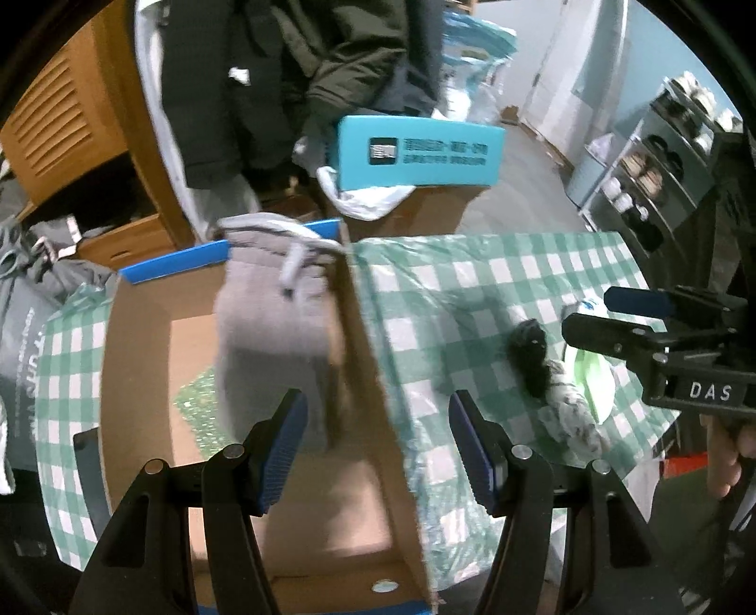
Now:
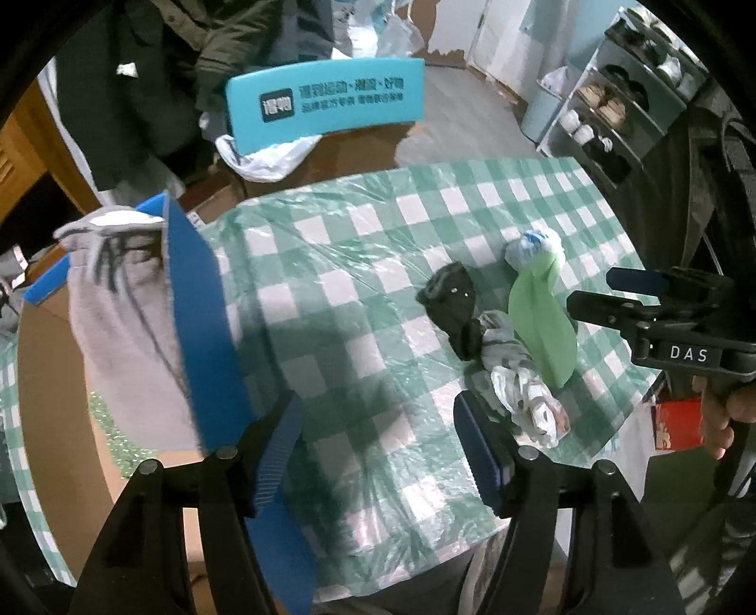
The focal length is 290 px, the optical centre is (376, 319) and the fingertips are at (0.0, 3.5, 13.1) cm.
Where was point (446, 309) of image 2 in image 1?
[527, 356]
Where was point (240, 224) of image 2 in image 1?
[366, 259]
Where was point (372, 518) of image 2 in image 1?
[460, 518]
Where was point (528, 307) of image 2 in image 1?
[579, 360]
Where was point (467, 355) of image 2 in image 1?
[538, 392]
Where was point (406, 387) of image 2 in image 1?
[493, 414]
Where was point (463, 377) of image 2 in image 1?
[533, 410]
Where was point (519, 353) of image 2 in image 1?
[576, 393]
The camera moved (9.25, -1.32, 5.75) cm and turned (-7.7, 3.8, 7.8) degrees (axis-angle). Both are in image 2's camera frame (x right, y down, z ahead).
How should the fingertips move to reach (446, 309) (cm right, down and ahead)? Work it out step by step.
Match in image 1: (527, 356)
Lens distortion: too large to triangulate
Depth ≈ 25.8 cm
Right of the camera = (x − centre x) × depth / focal length = (446 − 376) × 25.8 / 290 = 6.2 cm
Down from the camera = (y − centre y) × depth / focal length = (309 − 319) × 25.8 / 290 = -0.9 cm
Offset = (right, down, depth) − fingertips = (6.2, -0.9, 25.8) − (0.0, 3.5, 13.1) = (6.2, -4.4, 12.7) cm
Between the fingers? no
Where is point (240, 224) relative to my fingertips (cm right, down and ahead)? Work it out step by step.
Match in image 1: (366, 259)
Lens distortion: too large to triangulate
Depth ≈ 26.2 cm
Right of the camera ≈ -13.9 cm
Down from the camera ≈ -9.7 cm
Offset = (right, down, depth) − fingertips = (-13.9, -9.7, 26.2) − (0.0, 3.5, 13.1) = (-13.9, -13.2, 13.1) cm
Between the fingers? no
